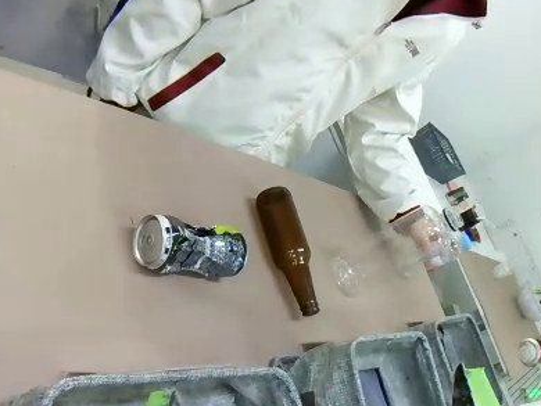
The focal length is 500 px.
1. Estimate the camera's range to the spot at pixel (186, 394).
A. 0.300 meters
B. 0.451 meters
B. 0.451 meters
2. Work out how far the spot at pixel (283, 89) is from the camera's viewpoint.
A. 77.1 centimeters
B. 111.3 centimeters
A. 77.1 centimeters
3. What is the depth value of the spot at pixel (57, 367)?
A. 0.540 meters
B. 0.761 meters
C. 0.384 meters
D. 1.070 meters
C. 0.384 meters
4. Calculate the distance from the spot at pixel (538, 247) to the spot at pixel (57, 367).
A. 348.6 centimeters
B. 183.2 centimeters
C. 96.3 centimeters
A. 348.6 centimeters
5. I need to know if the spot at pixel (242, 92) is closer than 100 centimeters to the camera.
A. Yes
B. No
A. Yes
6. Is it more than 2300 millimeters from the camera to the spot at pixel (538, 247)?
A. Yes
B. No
A. Yes
